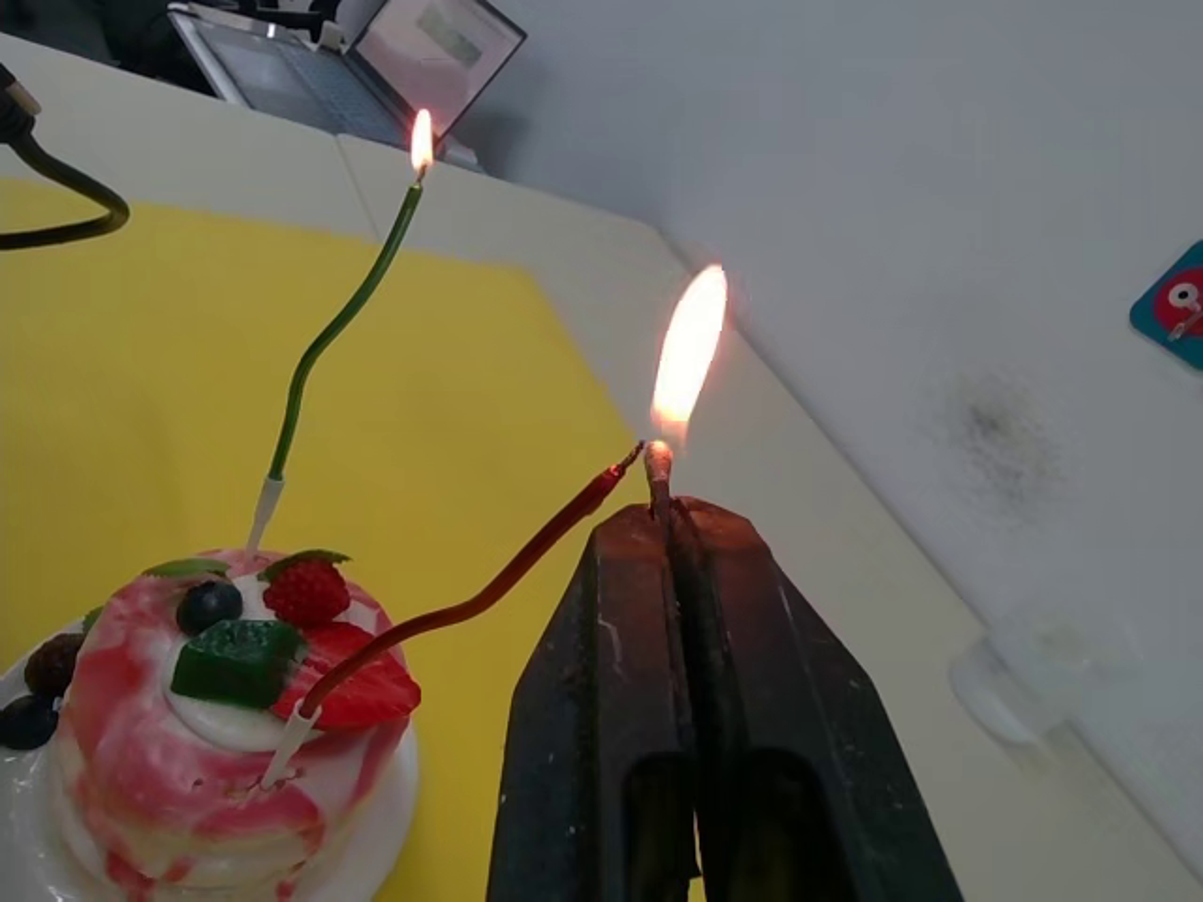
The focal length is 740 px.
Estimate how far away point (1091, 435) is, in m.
0.542
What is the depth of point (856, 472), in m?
0.674
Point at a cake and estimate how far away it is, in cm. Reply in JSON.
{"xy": [164, 808], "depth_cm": 16.1}
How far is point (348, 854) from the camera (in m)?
0.204
